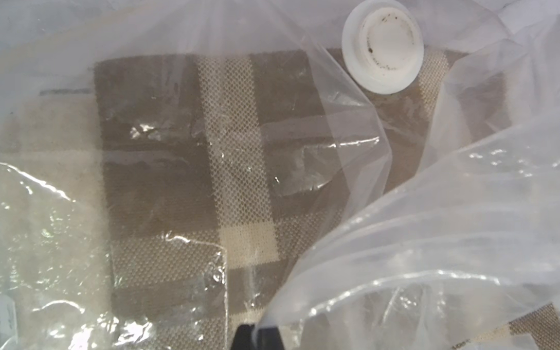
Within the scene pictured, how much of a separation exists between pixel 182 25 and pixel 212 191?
134 mm

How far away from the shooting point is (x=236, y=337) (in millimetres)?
90

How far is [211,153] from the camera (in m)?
0.239

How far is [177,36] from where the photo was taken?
0.265m

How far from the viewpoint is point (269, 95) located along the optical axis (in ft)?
0.867

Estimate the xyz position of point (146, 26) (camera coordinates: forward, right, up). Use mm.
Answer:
(260, -106, 110)

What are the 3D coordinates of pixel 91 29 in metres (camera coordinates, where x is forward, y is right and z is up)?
(0.248, -0.144, 0.104)

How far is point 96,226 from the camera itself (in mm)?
210

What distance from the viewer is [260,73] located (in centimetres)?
26.8

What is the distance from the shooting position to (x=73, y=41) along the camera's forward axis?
24.4cm

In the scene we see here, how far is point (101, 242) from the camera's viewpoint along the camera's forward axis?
20.8cm

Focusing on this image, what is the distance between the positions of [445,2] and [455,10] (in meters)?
0.014

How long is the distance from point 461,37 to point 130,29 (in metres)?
0.316

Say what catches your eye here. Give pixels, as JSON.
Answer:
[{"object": "round white valve cap", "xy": [384, 46]}, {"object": "vacuum bag", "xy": [522, 163]}, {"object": "folded tan-and-cream plaid scarf", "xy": [181, 143]}]
